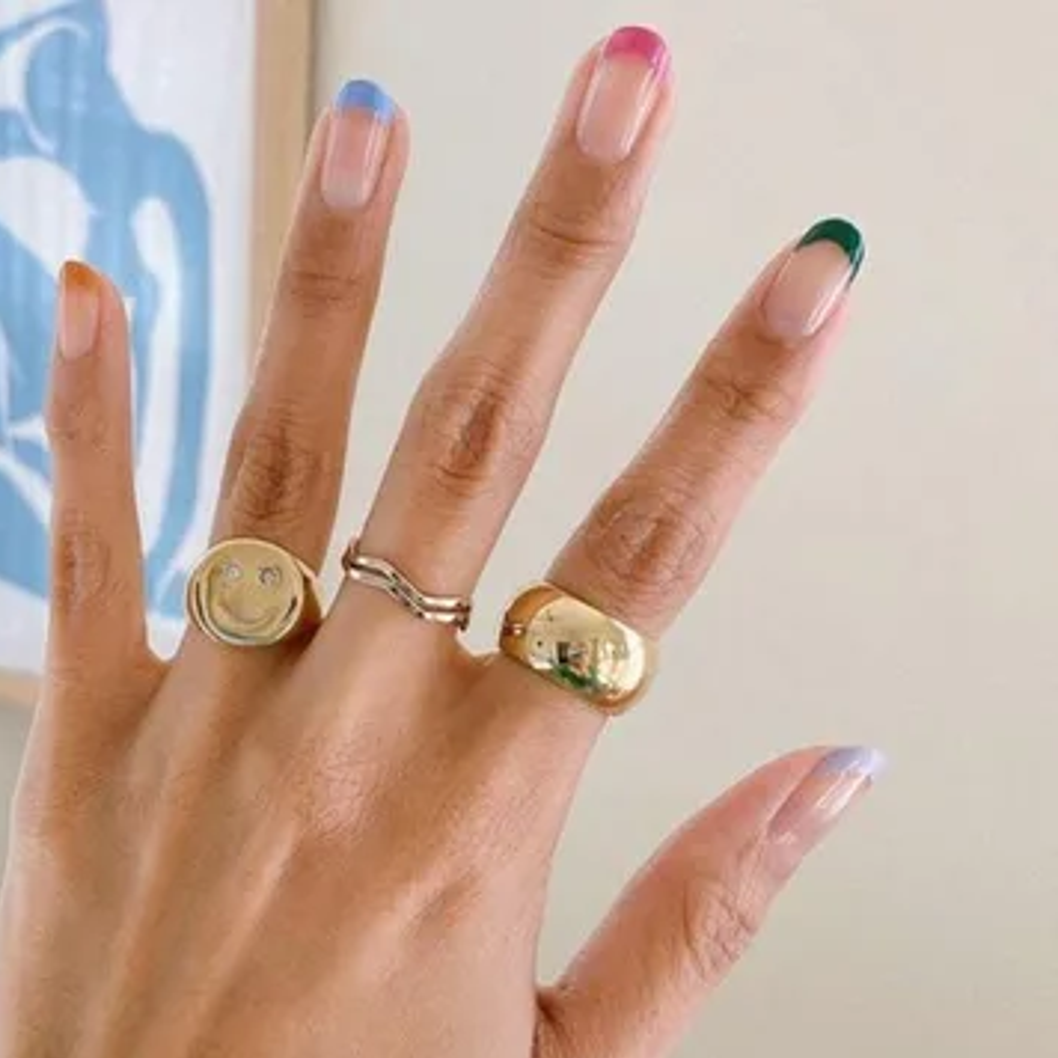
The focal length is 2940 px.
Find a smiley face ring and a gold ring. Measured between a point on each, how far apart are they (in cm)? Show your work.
Smiley face ring: pixel (251, 595), depth ~ 37.8 cm
Gold ring: pixel (578, 649), depth ~ 36.5 cm
Difference in the image plane ~ 4.1 cm
Depth difference = 37.8 - 36.5 = 1.3 cm
Distance = sqrt(difference in the image plane**2 + depth difference**2) = sqrt(4.1**2 + 1.3**2) = 4.3 cm
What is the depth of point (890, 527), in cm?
53.6
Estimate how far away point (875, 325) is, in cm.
53.4
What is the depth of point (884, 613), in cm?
53.8
